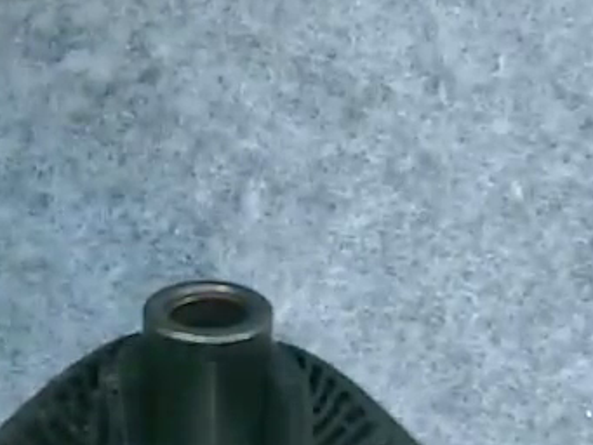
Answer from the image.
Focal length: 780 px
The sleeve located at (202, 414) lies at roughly 11 centimeters from the camera.
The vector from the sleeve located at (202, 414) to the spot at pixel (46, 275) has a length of 5 centimeters.
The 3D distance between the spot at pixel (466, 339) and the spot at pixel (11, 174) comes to 9 centimeters.
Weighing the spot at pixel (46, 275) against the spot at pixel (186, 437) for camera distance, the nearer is the spot at pixel (186, 437).
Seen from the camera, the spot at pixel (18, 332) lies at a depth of 15 centimeters.
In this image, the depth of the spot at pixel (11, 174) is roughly 15 centimeters.
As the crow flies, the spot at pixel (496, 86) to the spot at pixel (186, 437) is 9 centimeters.
